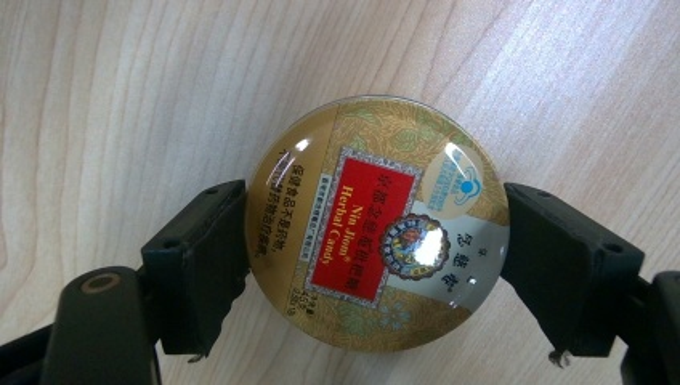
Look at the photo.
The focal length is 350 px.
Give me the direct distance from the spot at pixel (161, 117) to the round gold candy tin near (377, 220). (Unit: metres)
0.085 metres

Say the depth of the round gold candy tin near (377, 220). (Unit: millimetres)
84 millimetres

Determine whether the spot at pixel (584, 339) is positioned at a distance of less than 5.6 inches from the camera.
Yes

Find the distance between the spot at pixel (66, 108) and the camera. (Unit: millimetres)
121 millimetres

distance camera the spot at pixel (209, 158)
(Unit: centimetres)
12.0 centimetres

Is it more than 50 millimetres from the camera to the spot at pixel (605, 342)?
Yes

